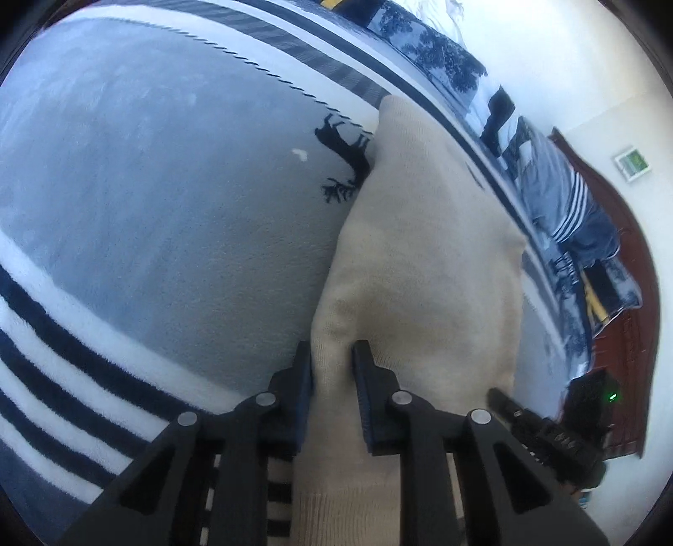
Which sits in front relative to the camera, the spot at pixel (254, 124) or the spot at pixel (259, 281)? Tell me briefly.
The spot at pixel (259, 281) is closest.
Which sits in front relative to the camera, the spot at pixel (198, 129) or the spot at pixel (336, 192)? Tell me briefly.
The spot at pixel (198, 129) is closest.
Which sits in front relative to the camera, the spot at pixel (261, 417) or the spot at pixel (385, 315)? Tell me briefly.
The spot at pixel (261, 417) is closest.
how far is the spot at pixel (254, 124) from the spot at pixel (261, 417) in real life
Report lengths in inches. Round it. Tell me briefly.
That's roughly 7 in.
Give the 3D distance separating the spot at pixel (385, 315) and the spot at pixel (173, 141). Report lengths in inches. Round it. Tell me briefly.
My estimate is 7 in.
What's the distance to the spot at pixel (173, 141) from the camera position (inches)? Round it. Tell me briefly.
It's about 5 in away.
